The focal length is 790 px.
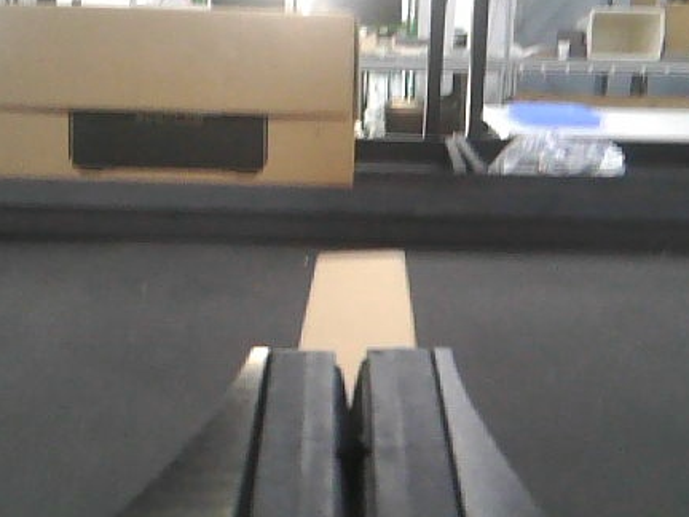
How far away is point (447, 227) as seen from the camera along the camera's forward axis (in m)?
0.996

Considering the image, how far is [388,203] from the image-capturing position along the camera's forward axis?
38.83 inches

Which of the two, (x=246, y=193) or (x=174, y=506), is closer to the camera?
(x=174, y=506)

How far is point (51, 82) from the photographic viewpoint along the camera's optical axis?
959 mm

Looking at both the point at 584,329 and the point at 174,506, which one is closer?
the point at 174,506

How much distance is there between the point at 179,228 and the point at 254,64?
227mm

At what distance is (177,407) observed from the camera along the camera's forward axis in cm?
60.8

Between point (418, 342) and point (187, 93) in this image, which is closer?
point (418, 342)

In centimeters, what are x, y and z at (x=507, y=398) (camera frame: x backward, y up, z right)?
(-63.5, -10.8, 12.8)

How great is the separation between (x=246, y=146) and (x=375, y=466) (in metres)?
0.927

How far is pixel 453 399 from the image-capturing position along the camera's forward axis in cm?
10.2

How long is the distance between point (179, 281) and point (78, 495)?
1.229ft

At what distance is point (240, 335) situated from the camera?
0.728 m

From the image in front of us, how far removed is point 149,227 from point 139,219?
0.61 inches

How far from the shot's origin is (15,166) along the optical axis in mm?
993

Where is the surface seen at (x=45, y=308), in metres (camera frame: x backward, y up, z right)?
(-0.787, -0.049, -0.293)

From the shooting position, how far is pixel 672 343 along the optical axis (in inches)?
29.06
